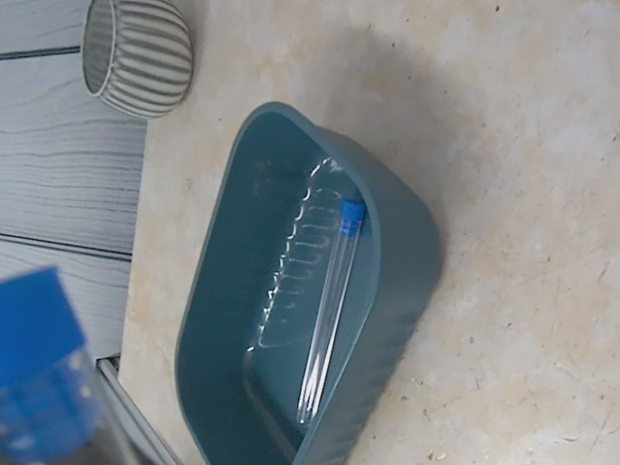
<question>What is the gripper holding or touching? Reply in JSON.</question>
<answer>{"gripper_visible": false, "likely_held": "clear tube with a blue cap, blurry at the lower left"}</answer>
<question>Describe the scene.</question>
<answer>A deep teal plastic container sits on a beige, stone-like surface, with a clear blue-capped tube lying inside it. A ribbed, pale cup or pot stands near the top left, beside grey wood-look panels. A blurry, clear object with a blue top is close to the camera at the lower left.</answer>
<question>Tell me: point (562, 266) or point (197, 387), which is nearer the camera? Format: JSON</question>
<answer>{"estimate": "point (562, 266)"}</answer>
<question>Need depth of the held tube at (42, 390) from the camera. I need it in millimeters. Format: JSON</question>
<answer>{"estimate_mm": 71}</answer>
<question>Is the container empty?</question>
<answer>No, there is something lying inside it.</answer>
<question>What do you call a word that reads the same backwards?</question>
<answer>A word that reads the same backwards is called a palindrome.</answer>
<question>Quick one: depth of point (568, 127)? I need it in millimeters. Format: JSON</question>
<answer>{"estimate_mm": 290}</answer>
